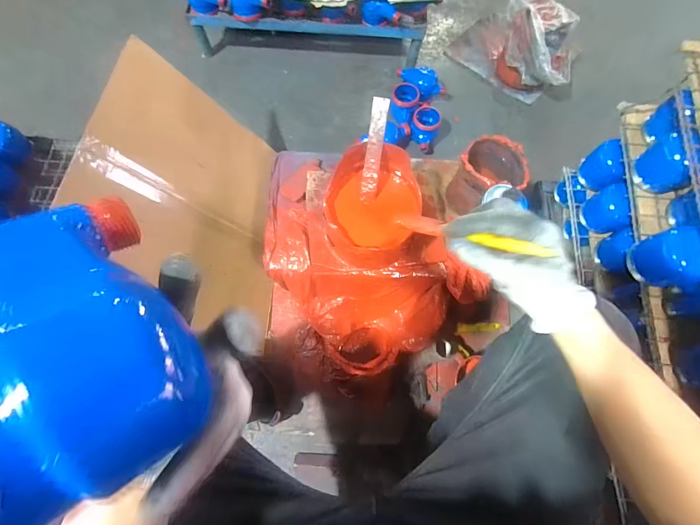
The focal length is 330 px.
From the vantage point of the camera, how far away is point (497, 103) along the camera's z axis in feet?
3.53

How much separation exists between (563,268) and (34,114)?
1431 mm

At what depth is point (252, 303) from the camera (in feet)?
2.51

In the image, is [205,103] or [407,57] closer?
[205,103]

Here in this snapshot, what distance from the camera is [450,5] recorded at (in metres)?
1.21

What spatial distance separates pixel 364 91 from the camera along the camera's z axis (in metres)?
1.11

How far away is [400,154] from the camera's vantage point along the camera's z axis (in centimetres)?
54.2

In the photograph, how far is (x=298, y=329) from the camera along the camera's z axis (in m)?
0.80

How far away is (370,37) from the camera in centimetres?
102.0

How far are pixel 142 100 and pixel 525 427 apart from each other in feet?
2.61

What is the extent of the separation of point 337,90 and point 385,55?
0.638 feet

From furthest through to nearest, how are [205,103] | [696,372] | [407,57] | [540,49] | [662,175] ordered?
1. [407,57]
2. [540,49]
3. [205,103]
4. [662,175]
5. [696,372]

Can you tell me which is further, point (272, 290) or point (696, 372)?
point (272, 290)

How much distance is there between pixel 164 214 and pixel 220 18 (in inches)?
30.38

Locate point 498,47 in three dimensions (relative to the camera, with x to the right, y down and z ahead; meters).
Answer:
(0.505, -0.735, 1.135)

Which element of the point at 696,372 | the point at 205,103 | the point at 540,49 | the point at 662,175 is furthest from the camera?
the point at 540,49

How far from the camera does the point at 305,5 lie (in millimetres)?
942

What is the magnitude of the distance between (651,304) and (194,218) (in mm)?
828

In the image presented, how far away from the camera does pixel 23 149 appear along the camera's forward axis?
803 mm

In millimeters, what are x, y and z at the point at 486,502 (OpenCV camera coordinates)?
(154, 272, 375)

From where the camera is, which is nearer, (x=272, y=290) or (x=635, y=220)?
(x=635, y=220)

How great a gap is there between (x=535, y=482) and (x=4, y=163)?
1.19 m

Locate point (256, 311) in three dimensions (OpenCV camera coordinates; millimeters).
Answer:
(-218, 114, 775)
